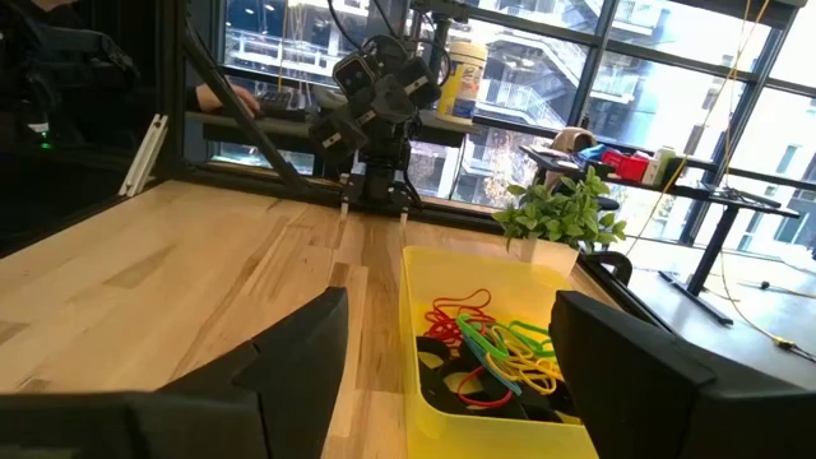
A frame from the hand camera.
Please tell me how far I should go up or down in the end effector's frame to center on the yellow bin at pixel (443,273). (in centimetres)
down by 15.8

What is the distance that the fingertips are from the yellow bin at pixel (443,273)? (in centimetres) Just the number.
37.1

